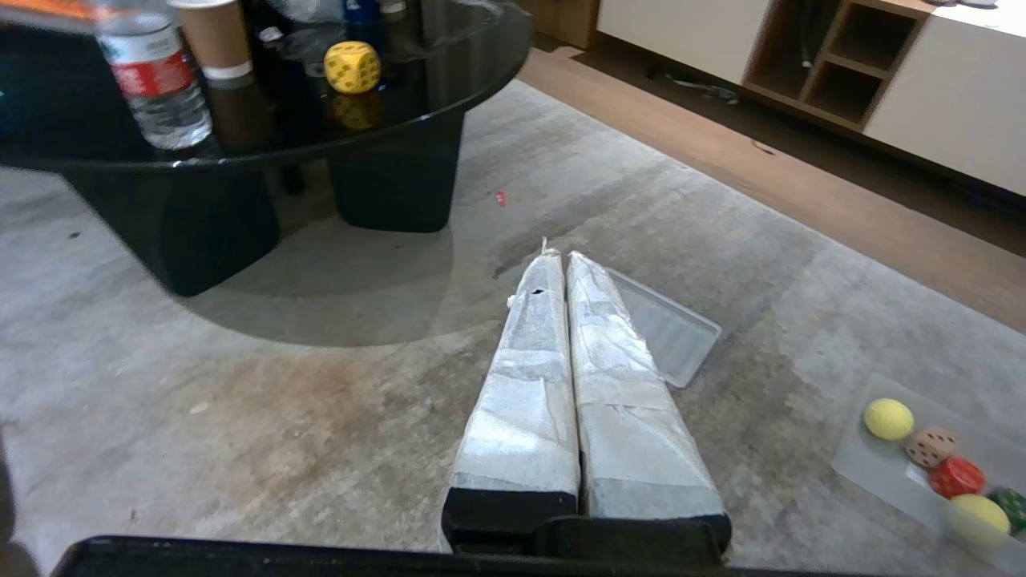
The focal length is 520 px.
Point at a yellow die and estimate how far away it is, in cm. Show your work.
Location: (350, 58)
Edges: (325, 67), (380, 67)
Size in pixels = 380 - 325 = 55 px
Physical size ≈ 7.0 cm
Depth = focal length × physical size / size in pixels = 520 × 7.0 / 55 = 66.2 cm
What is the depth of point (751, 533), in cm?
74.1
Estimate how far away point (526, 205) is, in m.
1.26
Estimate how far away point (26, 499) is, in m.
0.71
